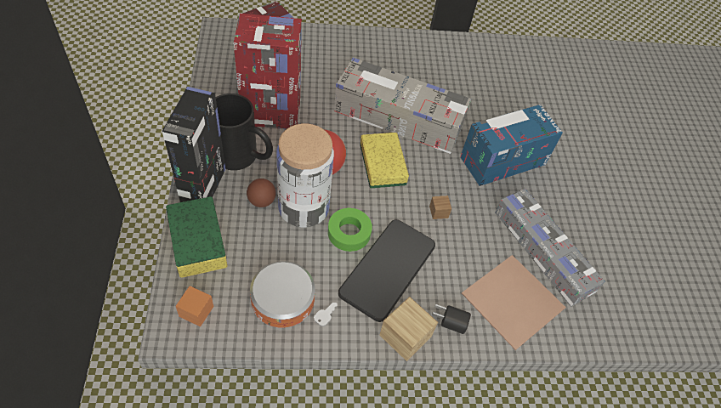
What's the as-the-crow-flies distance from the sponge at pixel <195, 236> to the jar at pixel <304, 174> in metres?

around 0.177 meters

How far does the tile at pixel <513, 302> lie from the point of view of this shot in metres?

around 0.866 meters

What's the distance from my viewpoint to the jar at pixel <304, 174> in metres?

around 0.800 meters

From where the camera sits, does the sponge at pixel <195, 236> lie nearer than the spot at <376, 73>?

yes

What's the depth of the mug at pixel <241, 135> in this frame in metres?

around 0.898 meters

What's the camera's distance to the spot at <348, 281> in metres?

around 0.854 meters

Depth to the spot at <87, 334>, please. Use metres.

around 1.411 meters

